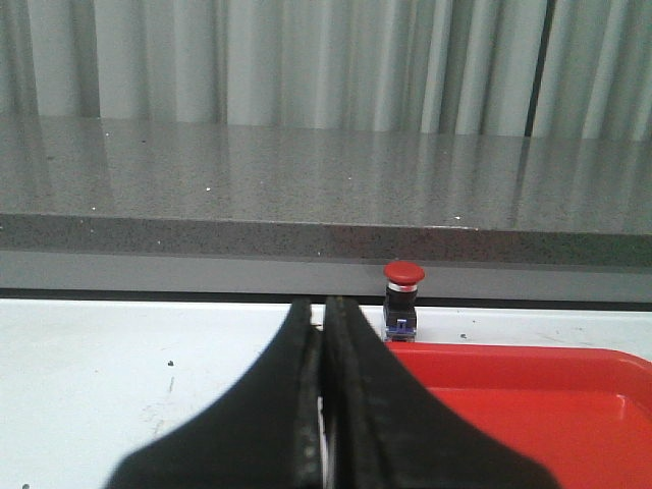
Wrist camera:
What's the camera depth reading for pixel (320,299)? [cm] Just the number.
56.3
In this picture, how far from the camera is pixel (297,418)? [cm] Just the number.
7.0
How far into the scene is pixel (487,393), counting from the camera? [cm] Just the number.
41.4
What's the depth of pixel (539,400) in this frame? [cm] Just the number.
40.8
